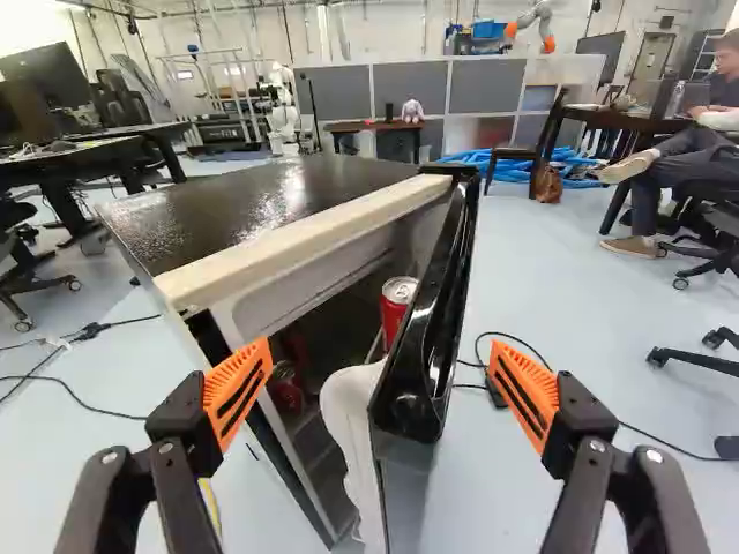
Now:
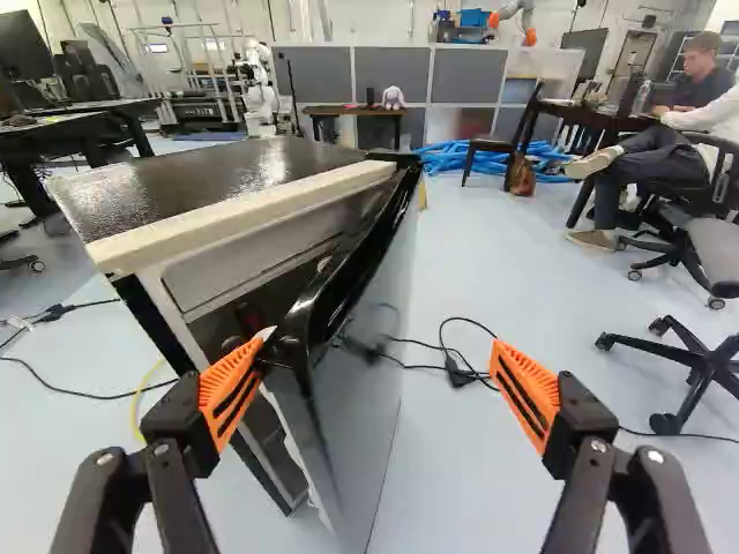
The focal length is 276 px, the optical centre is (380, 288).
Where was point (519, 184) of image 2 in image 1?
[544, 191]
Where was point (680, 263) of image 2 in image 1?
[728, 270]
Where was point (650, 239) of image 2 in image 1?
[691, 244]
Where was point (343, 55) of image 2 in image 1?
[363, 73]
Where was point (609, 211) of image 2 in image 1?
[647, 217]
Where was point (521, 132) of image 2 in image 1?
[544, 138]
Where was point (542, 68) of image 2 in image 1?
[562, 74]
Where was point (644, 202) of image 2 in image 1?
[681, 206]
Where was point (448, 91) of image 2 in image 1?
[467, 102]
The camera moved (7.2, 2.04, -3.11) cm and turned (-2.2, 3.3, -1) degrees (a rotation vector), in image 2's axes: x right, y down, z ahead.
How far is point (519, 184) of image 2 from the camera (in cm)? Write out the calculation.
Same point in image 1: (544, 191)
Lens distortion: small
With the camera's turn undone = (544, 191) rotated by (2.2, -3.3, 1) degrees = (527, 185)
Disparity in x = 527 - 519 = 8 px, too small to triangulate
Estimated depth ≈ 268.0 cm
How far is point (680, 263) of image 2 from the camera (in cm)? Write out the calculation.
Same point in image 1: (728, 270)
Lens distortion: too large to triangulate
Estimated depth ≈ 173.2 cm
